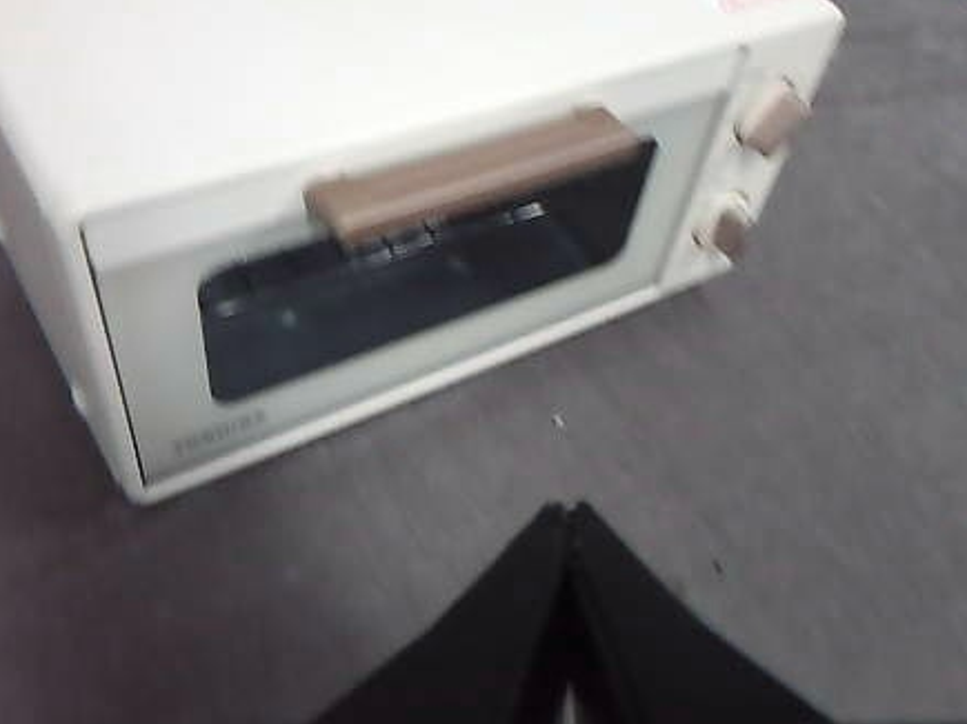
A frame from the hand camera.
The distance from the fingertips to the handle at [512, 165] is 11.1 inches.
